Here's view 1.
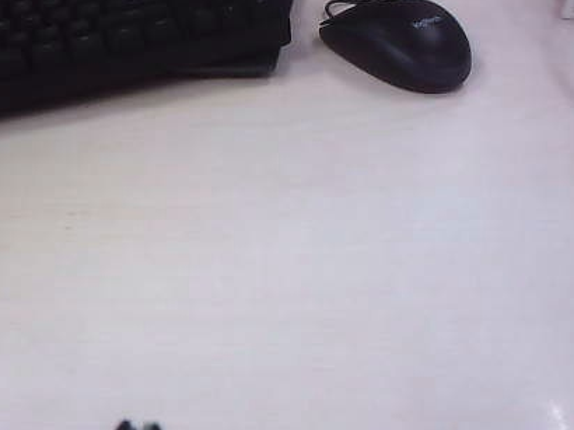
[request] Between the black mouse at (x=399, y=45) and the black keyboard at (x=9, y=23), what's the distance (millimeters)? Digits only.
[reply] 245
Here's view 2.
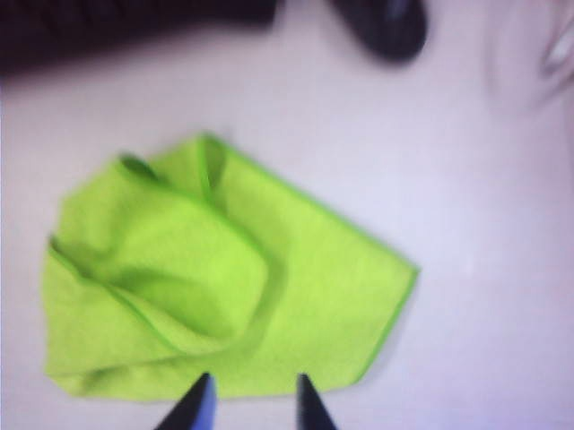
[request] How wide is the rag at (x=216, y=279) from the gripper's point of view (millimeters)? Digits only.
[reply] 233
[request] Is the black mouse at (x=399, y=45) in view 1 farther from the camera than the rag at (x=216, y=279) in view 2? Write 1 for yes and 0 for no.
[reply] 1
